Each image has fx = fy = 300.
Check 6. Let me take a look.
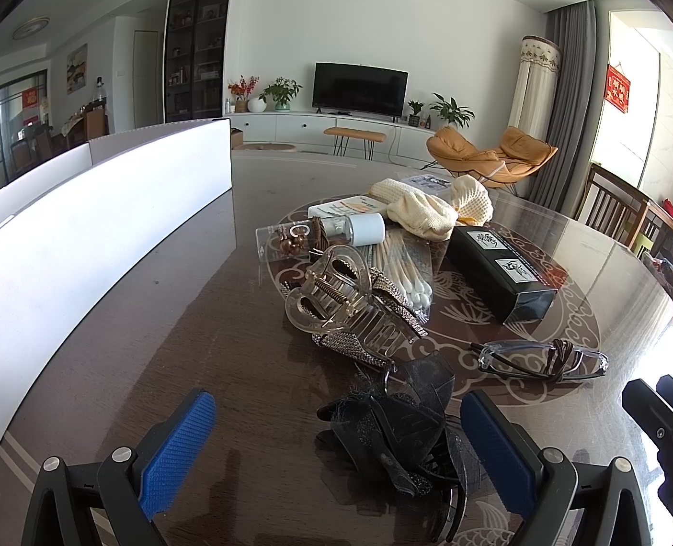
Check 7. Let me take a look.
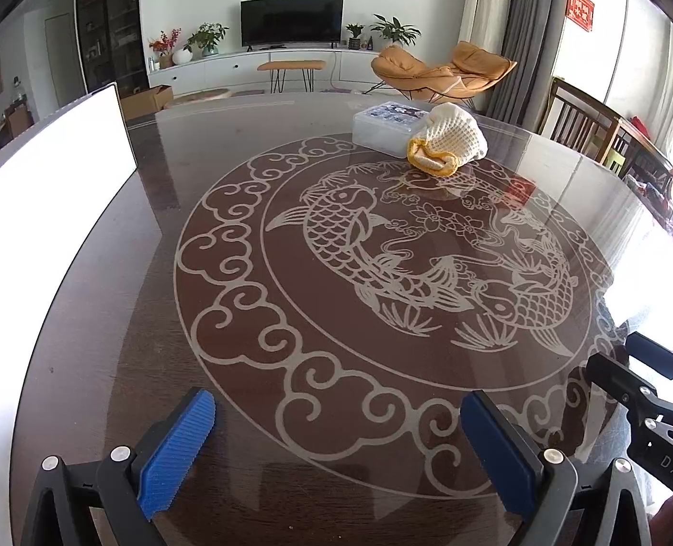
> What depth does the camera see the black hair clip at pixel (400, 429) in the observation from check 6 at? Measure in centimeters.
10.5
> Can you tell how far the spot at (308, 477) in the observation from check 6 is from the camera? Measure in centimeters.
11.0
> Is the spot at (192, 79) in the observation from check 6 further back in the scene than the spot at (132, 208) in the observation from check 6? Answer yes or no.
Yes.
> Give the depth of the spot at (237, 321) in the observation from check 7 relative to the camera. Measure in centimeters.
13.6
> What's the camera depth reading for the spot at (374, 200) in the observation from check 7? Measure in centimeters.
20.9
